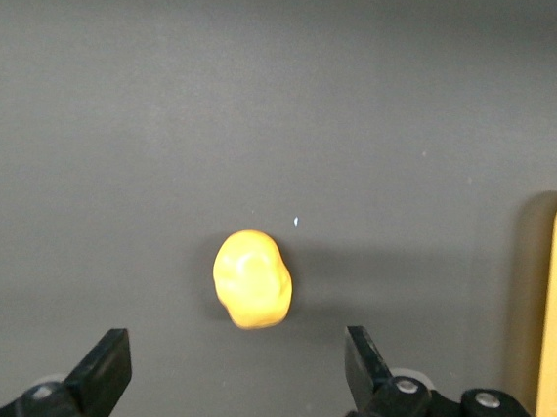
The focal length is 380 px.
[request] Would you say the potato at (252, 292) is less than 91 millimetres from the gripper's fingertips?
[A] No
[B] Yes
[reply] [A]
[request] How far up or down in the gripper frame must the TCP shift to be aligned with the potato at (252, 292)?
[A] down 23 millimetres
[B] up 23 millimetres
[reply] [A]
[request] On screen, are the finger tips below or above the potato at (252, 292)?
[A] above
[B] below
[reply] [B]
